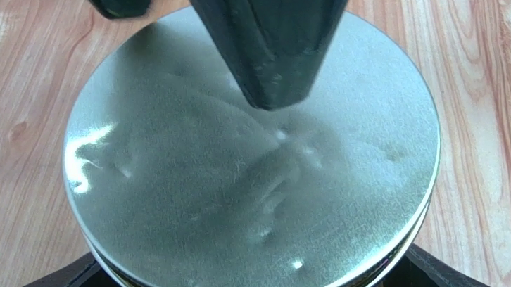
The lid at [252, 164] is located 2.4in from the end effector's fingertips.
